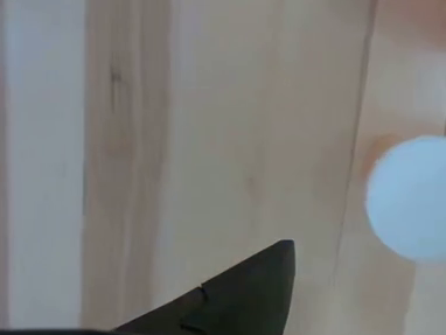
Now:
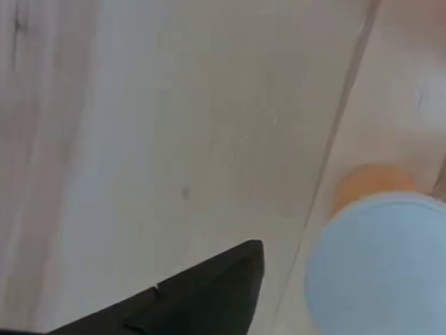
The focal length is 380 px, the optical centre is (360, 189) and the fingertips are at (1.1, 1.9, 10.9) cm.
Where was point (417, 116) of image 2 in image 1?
[419, 92]
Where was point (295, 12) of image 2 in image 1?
[313, 29]
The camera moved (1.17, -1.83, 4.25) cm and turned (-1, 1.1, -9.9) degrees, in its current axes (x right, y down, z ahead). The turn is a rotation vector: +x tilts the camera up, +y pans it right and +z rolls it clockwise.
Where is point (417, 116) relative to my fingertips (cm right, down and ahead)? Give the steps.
Same point in image 1: (419, 92)
Lens distortion: small
With the camera's turn undone = (419, 92) rotated by (1, -1.1, 9.9) degrees = (428, 96)
Parallax in y = 96 - 116 = -20 px
Pixels from centre = 96 - 189 = -93 px
Depth = (focal length * move down - pixels from centre * move ahead) / parallax = (380 * (-1.83) - (-93) * 4.25) / (-20) = (-695.4 - (-395.25)) / (-20) = -300.15 / (-20) = 15.0 cm
Right of the camera = (x - centre x) * depth / focal length = (417 - 360) * 15.0 / 380 = 2.2 cm
Down from the camera = (y - centre y) * depth / focal length = (116 - 189) * 15.0 / 380 = -2.9 cm
From the fingertips = (right, down, depth) - fingertips = (2.2, -2.9, 15.0) - (1.1, 1.9, 10.9) = (1.1, -4.8, 4.1) cm
Is that point where the fingertips would close? no
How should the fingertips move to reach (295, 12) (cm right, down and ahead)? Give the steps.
Same point in image 1: (313, 29)
Lens distortion: small
With the camera's turn undone = (313, 29) rotated by (1, -1.1, 9.9) degrees = (334, 14)
Parallax in x = 334 - 295 = 39 px
Pixels from centre = 334 - 360 = -26 px
Depth = (focal length * move right - pixels from centre * move ahead) / parallax = (380 * 1.17 - (-26) * 4.25) / 39 = (444.6 - (-110.5)) / 39 = 555.1 / 39 = 14.2 cm
Right of the camera = (x - centre x) * depth / focal length = (295 - 360) * 14.2 / 380 = -2.4 cm
Down from the camera = (y - centre y) * depth / focal length = (12 - 189) * 14.2 / 380 = -6.6 cm
From the fingertips = (right, down, depth) - fingertips = (-2.4, -6.6, 14.2) - (1.1, 1.9, 10.9) = (-3.5, -8.5, 3.3) cm
Is that point where the fingertips would close? no
